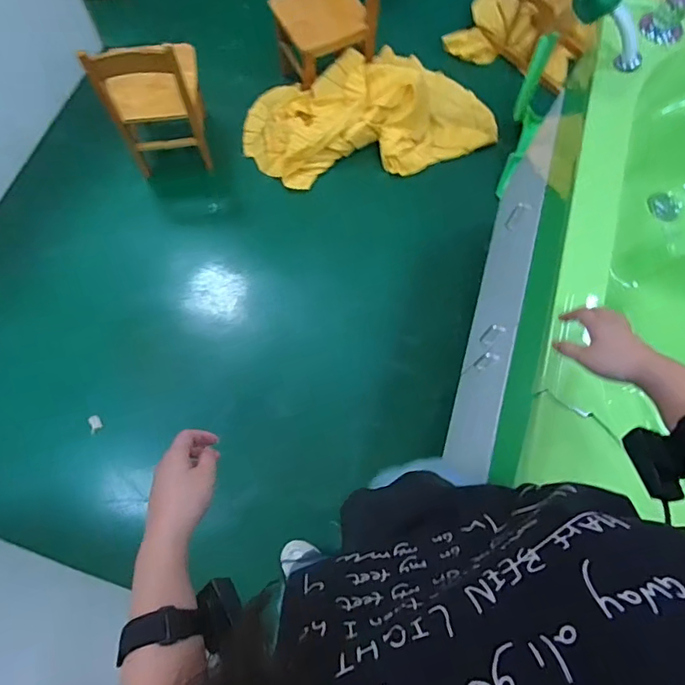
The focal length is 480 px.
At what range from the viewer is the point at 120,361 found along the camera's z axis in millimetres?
2009

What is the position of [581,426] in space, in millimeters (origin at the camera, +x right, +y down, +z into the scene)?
(336, 118, 680)

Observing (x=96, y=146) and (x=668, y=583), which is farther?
(x=96, y=146)

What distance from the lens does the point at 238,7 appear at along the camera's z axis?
2.067m

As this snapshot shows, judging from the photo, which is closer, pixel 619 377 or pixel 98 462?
pixel 619 377

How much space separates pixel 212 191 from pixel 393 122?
0.697m

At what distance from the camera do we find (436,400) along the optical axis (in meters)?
1.463

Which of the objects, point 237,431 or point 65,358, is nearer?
point 237,431

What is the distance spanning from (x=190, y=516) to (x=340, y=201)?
149.1cm

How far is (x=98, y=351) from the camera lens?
202.0 cm

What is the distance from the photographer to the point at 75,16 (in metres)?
1.873

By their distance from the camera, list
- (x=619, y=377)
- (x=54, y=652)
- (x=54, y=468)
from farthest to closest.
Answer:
(x=54, y=468) → (x=54, y=652) → (x=619, y=377)

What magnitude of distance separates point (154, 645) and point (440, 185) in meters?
1.704

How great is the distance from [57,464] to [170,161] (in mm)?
1162

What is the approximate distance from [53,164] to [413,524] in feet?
7.328

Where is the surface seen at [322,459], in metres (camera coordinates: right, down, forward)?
(-0.063, 0.375, 1.549)

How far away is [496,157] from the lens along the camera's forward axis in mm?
1836

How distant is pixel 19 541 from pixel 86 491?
0.804 ft

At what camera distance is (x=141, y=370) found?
6.616 ft

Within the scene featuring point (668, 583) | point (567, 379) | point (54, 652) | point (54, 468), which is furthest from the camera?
point (54, 468)

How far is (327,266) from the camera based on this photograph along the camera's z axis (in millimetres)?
1763

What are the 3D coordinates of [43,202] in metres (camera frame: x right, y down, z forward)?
(-1.245, -0.581, 2.010)

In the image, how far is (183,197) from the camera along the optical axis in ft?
5.848
